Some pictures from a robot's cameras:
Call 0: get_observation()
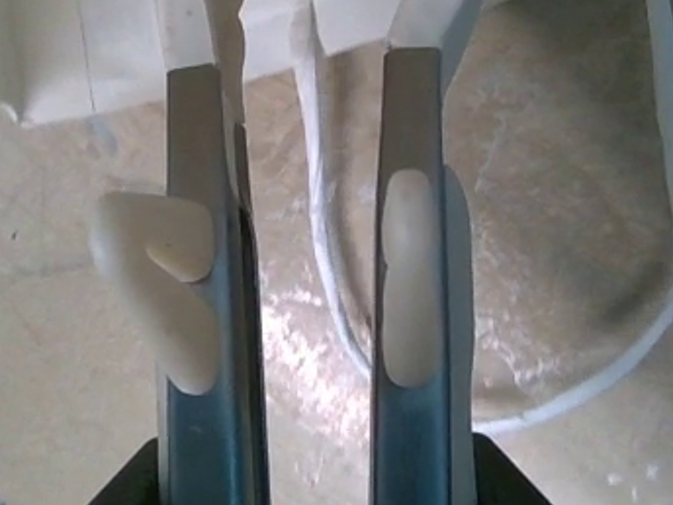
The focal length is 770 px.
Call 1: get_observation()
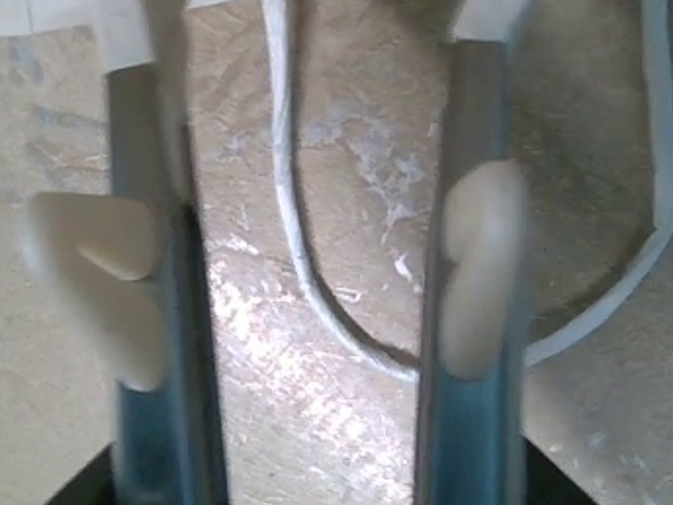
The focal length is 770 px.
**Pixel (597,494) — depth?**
Maybe 155 mm.

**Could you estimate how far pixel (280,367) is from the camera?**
172 mm or so.

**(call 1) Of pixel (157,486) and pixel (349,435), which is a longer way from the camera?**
Pixel (349,435) is farther.

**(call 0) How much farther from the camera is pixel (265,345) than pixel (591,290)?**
Pixel (265,345) is farther by 27 mm.

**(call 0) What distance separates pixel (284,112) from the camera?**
About 185 mm from the camera.

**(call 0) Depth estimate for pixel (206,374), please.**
79 mm from the camera.

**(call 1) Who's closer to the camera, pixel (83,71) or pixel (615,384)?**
Pixel (615,384) sits closer.

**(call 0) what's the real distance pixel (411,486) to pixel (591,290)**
101 mm or so.

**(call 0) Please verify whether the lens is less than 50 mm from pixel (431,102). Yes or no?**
No.

